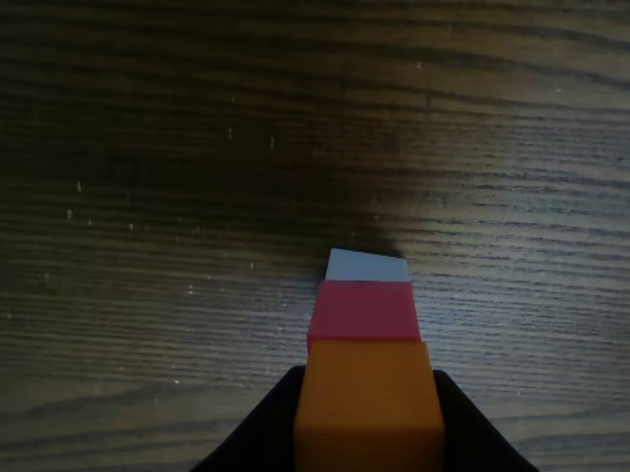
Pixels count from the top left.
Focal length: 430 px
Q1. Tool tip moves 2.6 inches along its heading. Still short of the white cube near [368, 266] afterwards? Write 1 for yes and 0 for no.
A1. 0

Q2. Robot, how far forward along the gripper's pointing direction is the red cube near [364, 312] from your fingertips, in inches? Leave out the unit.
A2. 0.7

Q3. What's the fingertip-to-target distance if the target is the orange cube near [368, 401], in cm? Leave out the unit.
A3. 1.9

